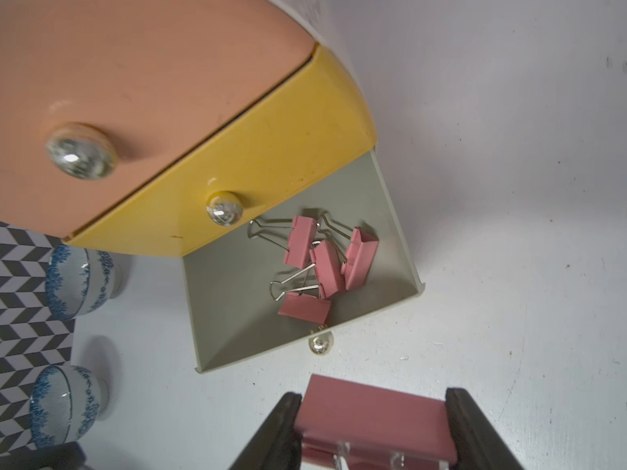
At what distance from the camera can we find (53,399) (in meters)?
0.478

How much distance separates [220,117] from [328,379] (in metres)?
0.121

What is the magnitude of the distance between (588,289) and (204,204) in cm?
30.0

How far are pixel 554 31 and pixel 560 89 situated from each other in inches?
2.13

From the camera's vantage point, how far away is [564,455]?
183 mm

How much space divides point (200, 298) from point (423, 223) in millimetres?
228

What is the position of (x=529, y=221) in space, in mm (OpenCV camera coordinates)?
(190, -11, 213)

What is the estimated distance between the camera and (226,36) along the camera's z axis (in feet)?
0.359

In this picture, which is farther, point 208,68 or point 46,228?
point 46,228

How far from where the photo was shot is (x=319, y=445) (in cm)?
7.3

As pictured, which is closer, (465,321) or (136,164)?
(136,164)

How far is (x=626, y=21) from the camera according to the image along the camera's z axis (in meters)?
0.195

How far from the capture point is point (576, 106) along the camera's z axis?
0.676 ft

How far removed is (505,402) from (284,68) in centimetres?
28.0

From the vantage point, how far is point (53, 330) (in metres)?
0.554

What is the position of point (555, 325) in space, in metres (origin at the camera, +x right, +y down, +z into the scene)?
(0.200, 0.070, 0.196)

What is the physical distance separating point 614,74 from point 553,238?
0.136 m

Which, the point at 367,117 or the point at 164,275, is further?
the point at 164,275

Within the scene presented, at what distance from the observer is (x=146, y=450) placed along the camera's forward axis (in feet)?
1.331

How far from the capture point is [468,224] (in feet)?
0.777

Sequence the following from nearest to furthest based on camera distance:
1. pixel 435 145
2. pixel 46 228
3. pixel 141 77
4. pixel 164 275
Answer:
pixel 141 77 < pixel 46 228 < pixel 435 145 < pixel 164 275

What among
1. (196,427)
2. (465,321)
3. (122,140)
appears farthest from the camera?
(196,427)

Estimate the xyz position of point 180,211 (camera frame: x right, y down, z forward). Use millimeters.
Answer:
(-89, -15, 199)
